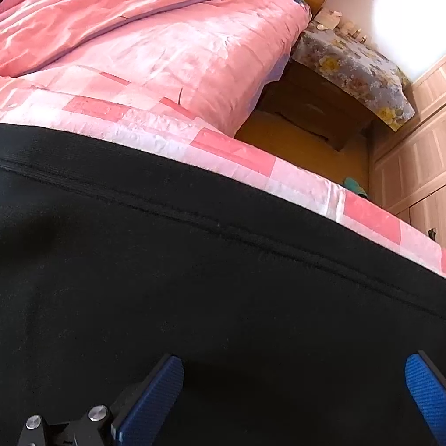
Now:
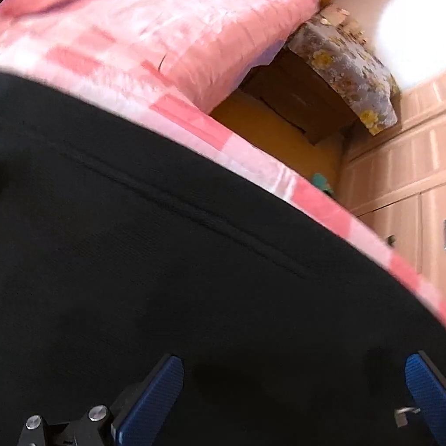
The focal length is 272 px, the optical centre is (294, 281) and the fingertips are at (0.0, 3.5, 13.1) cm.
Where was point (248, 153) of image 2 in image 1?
[295, 175]
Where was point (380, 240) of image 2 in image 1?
[426, 239]
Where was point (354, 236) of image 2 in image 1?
[405, 240]
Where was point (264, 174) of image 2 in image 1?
[314, 193]
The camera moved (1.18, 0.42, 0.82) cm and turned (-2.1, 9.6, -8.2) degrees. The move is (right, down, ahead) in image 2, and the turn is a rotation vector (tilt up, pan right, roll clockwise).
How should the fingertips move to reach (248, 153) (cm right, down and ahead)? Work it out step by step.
In image 1: (295, 175)
Lens distortion: too large to triangulate
Depth by eye ≈ 15.3 cm
Right of the camera ≈ -2.9 cm
Down from the camera ≈ -7.9 cm
Offset = (right, down, depth) − fingertips = (-2.9, -7.9, 15.3) − (0.0, 3.5, 13.1) = (-2.9, -11.4, 2.2) cm
Between the fingers? no
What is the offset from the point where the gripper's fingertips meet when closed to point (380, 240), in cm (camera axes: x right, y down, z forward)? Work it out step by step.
In image 1: (426, 239)
Lens distortion: too large to triangulate
Depth by eye ≈ 21.8 cm
Right of the camera ≈ 7.2 cm
Down from the camera ≈ -3.4 cm
Offset = (right, down, depth) − fingertips = (7.2, -3.4, 21.8) − (0.0, 3.5, 13.1) = (7.2, -6.9, 8.7) cm
Between the fingers? no
